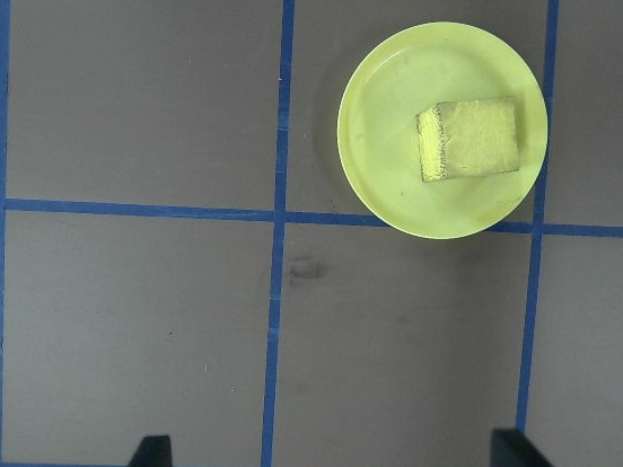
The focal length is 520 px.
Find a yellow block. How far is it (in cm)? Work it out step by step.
Location: (471, 140)
Opposite edges: (418, 144), (516, 133)
Span in the image = √((516 − 418)² + (144 − 133)²) = 99 px
True span ≈ 8.0 cm
Distance from the camera = focal length × true span / span in the image = 520 × 8.0 / 99 = 42.0 cm
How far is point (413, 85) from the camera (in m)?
0.462
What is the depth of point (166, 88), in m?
0.453
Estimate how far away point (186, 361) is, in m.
0.473
